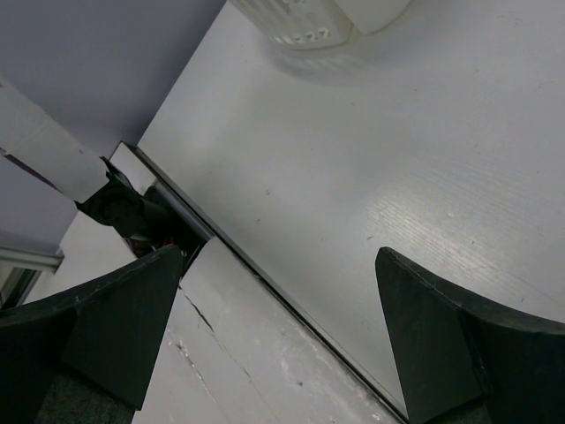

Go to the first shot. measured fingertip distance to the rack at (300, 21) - 0.385 m
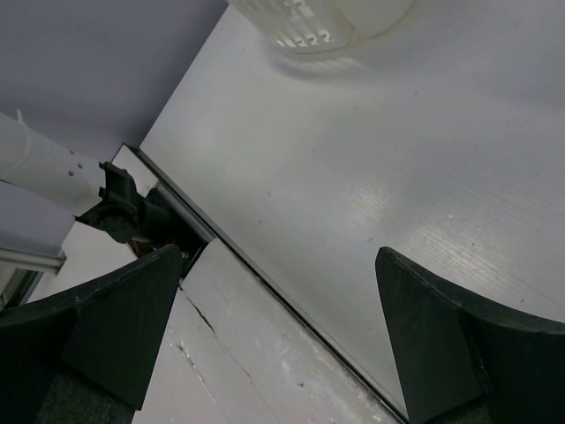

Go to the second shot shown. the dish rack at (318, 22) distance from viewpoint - 0.428 m
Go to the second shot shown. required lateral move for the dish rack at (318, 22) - right
